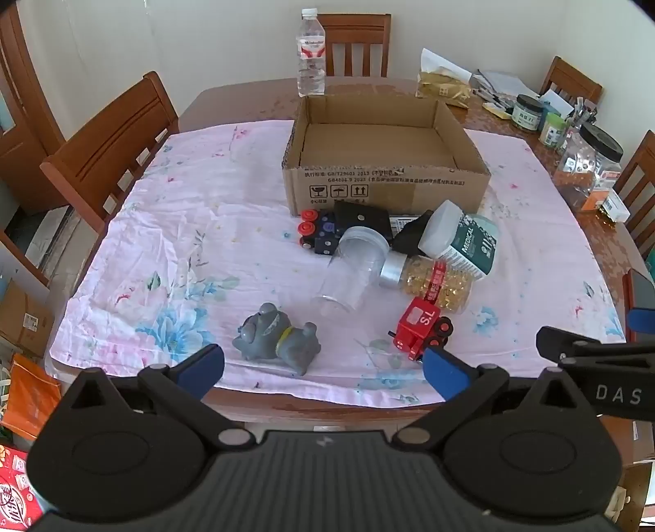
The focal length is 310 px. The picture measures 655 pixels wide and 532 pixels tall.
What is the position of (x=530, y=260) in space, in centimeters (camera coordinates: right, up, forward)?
(27.0, 1.9, 33.4)

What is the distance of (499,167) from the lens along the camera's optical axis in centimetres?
45.1

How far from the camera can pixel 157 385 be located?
7.6 cm

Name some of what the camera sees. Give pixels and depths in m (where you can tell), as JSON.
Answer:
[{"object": "red toy train", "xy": [420, 327], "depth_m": 0.264}, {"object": "black case", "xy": [362, 219]}, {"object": "gold capsule bottle", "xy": [430, 278], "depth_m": 0.276}, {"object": "water bottle", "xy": [311, 53]}, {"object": "open cardboard box", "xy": [385, 186], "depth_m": 0.339}, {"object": "grey toy dog", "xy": [278, 338], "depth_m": 0.256}]

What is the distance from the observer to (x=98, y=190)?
0.450 metres

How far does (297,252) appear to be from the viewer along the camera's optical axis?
13.86 inches

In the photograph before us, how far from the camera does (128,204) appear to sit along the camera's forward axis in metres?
0.421

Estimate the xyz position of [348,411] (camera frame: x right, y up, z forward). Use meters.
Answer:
(0.022, -0.119, 0.249)

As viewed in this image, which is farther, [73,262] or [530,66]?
[73,262]

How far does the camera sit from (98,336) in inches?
11.35

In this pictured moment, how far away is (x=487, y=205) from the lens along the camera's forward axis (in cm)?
39.2

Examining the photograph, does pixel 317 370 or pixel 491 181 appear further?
pixel 491 181

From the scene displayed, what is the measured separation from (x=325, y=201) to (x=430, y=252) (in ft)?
0.453

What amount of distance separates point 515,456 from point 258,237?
35.5cm

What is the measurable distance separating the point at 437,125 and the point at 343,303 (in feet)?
1.370

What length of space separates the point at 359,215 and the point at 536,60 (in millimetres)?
1663

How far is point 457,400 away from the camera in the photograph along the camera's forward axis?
0.233ft

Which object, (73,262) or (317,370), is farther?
(73,262)
